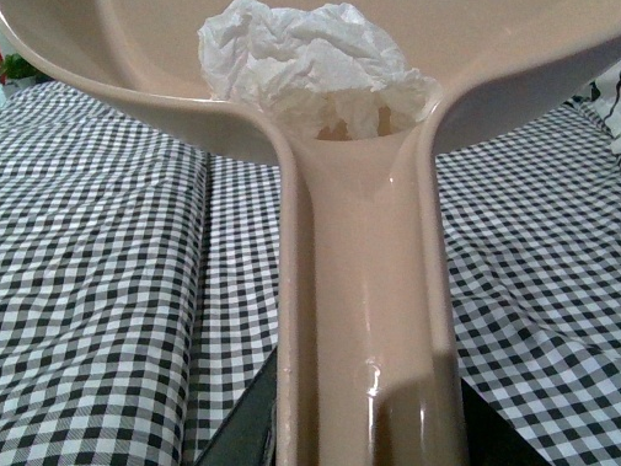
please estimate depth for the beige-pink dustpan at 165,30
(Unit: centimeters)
19
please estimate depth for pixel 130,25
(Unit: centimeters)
20
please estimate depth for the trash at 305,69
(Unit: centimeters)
12
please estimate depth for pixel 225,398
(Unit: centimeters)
44
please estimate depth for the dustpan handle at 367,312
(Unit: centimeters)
9
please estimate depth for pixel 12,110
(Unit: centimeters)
108
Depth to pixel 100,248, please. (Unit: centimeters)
56
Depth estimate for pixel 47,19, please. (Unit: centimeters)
17
